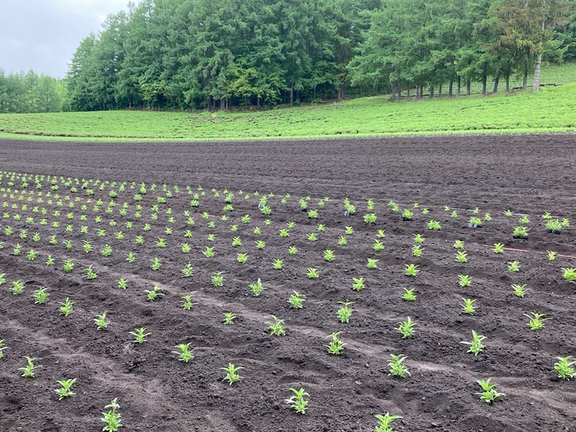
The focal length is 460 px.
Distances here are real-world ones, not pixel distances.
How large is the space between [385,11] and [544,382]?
48.3 m

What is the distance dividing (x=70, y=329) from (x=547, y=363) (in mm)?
4720

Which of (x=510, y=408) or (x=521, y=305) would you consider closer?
(x=510, y=408)

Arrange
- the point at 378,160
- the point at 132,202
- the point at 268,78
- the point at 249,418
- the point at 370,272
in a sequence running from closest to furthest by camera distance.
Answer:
the point at 249,418 → the point at 370,272 → the point at 132,202 → the point at 378,160 → the point at 268,78

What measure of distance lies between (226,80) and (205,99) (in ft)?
18.4

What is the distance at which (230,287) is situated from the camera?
19.8ft

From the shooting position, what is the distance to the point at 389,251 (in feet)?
23.7

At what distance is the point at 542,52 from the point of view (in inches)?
1435

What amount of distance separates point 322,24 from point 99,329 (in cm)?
5308

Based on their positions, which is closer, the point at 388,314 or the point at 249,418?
the point at 249,418

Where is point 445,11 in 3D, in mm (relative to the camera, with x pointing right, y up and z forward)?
(14748, 19262, 44181)

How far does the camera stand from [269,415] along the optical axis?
3.55 meters

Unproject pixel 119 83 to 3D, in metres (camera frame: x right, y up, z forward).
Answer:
(-22.37, 17.54, 59.29)

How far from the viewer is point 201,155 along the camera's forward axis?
20554 millimetres

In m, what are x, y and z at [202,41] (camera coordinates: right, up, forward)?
(-9.96, 20.13, 52.27)

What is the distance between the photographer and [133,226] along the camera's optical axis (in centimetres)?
928

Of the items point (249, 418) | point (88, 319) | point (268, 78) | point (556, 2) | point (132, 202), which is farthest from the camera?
point (268, 78)

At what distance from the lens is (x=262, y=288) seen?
5.89 m

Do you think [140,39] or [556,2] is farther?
[140,39]

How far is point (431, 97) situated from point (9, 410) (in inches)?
1792

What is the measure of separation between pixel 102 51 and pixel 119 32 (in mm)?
3733

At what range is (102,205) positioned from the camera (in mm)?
11580

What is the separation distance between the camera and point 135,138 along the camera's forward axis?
32123 millimetres
